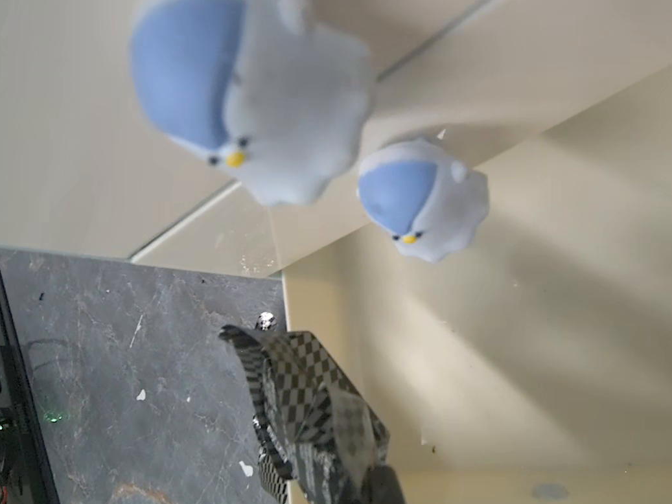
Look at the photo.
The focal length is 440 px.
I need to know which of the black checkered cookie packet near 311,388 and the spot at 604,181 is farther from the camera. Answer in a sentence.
I'd go with the spot at 604,181.
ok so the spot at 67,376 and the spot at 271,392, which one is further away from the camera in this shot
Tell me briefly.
The spot at 67,376, by depth.
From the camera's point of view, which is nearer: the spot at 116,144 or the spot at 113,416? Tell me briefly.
Closer: the spot at 116,144
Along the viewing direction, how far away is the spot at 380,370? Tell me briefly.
20.0cm.
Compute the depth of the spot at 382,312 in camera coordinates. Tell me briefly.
Somewhere near 20.1cm.
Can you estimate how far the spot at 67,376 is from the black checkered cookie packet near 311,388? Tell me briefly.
About 36.9cm, straight-line.
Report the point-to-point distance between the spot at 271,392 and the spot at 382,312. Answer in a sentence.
It's about 9.0cm.
